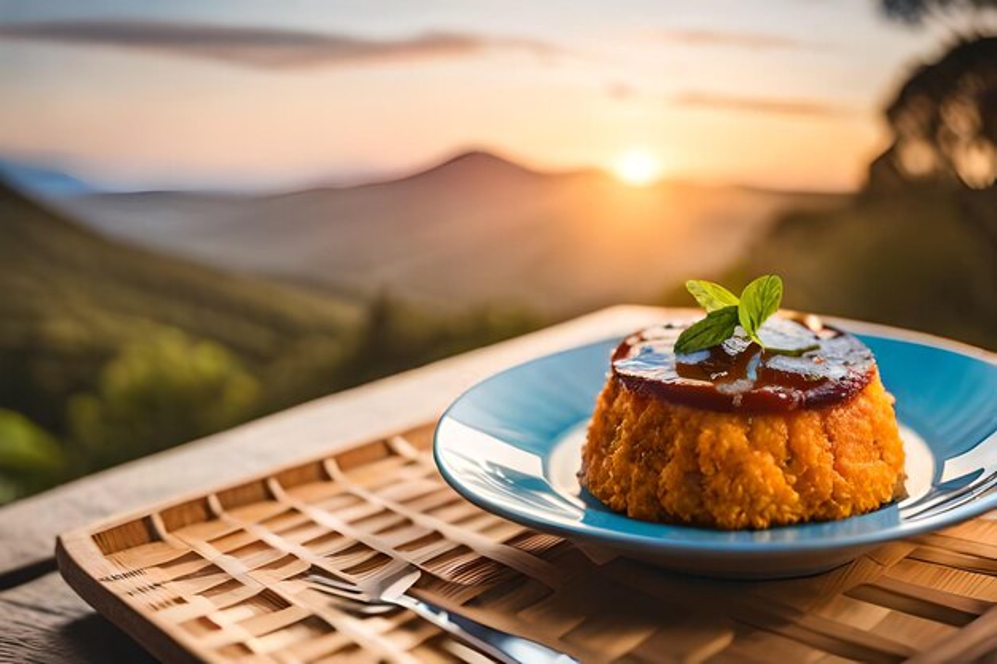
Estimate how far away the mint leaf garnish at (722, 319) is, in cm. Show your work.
Opposite edges: (674, 352), (780, 278)
Real size ≈ 3.8 cm
Size in pixels = √((780 − 674)² + (352 − 278)²) = 129 px
Focal length ≈ 1710 px
Depth = focal length × real size / size in pixels = 1710 × 3.8 / 129 = 50.4 cm
